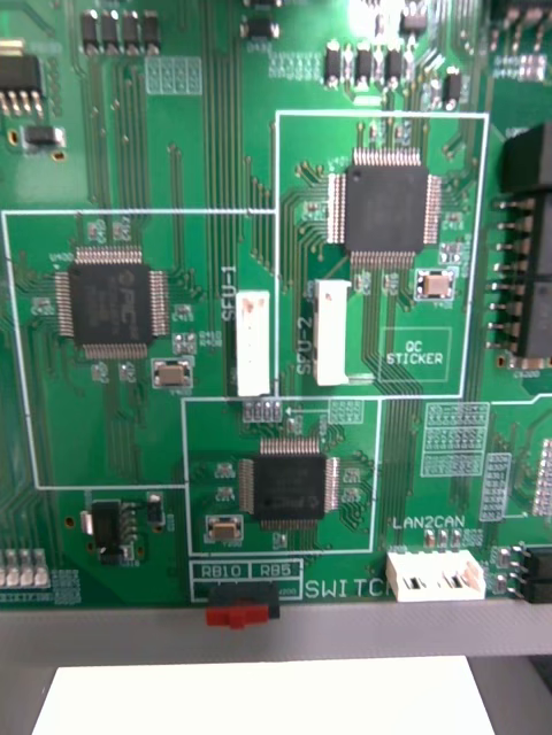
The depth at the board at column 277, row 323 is 57 millimetres.
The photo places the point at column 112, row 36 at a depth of 49 millimetres.
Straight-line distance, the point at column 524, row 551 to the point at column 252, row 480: 42 millimetres.
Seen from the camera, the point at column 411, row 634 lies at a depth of 69 millimetres.
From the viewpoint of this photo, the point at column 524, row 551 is 66 millimetres away.
